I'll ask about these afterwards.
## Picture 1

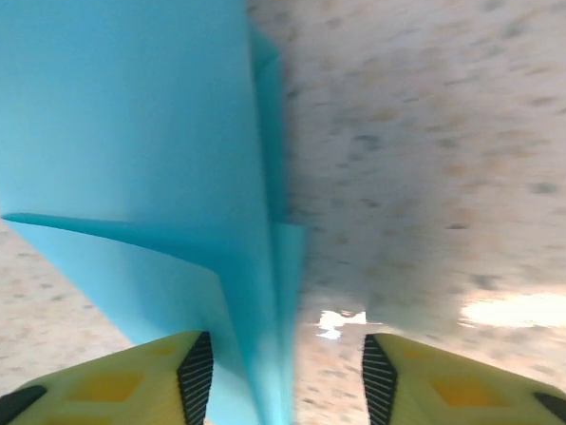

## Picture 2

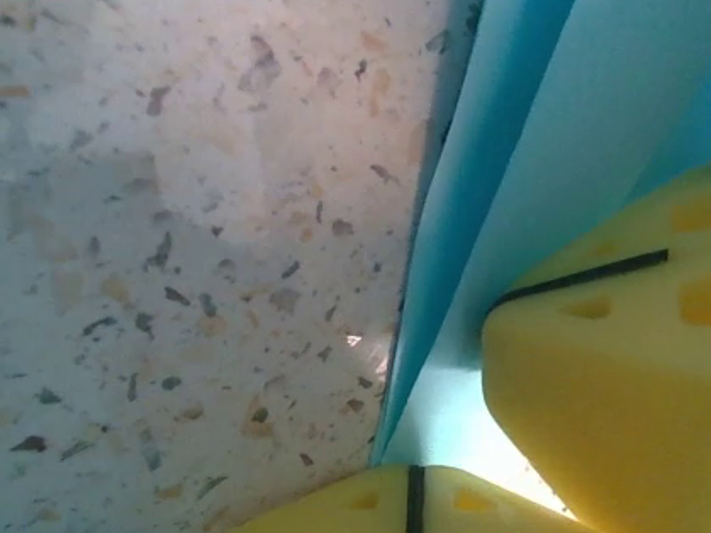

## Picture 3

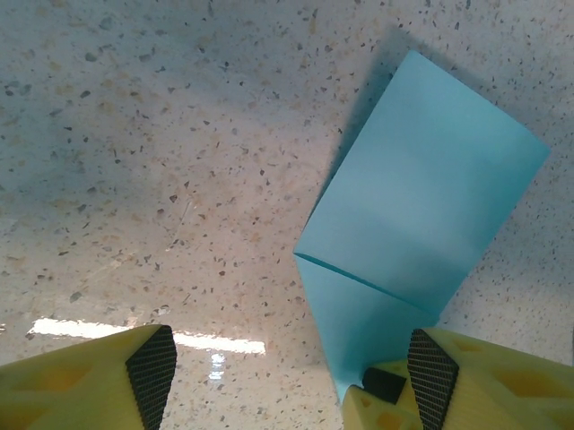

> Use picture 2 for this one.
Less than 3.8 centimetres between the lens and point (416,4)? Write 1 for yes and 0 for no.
0
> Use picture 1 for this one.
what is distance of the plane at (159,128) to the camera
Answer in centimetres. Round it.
I'd say 10 centimetres.
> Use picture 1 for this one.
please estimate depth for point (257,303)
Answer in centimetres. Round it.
About 11 centimetres.
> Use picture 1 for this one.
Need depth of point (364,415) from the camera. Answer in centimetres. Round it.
It's 11 centimetres away.
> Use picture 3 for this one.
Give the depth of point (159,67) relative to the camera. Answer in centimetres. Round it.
Maybe 12 centimetres.
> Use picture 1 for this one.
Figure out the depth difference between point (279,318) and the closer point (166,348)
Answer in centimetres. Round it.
3 centimetres farther.
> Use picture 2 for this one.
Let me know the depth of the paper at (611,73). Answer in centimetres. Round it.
It's about 8 centimetres away.
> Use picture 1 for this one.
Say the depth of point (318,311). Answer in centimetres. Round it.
Looks like 11 centimetres.
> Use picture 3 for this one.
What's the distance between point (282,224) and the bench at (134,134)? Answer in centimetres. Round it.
About 7 centimetres, straight-line.
